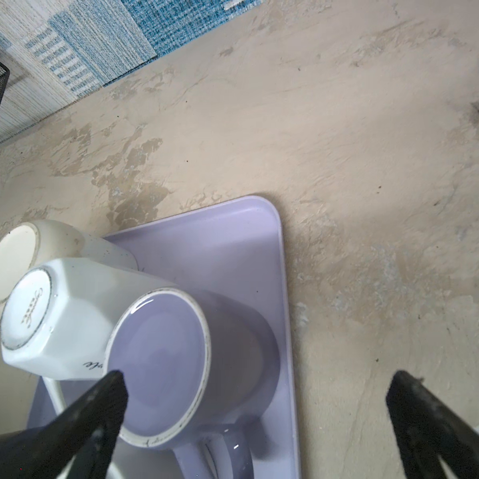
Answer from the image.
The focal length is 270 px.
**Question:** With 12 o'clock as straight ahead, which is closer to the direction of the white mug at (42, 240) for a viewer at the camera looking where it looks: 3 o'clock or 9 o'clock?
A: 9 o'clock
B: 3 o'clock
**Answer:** A

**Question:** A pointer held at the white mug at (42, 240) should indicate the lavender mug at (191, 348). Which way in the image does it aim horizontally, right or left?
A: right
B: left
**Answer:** A

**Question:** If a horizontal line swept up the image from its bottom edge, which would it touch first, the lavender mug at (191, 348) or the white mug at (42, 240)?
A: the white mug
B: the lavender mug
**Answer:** B

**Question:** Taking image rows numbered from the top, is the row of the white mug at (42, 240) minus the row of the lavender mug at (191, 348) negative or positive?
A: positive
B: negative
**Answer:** B

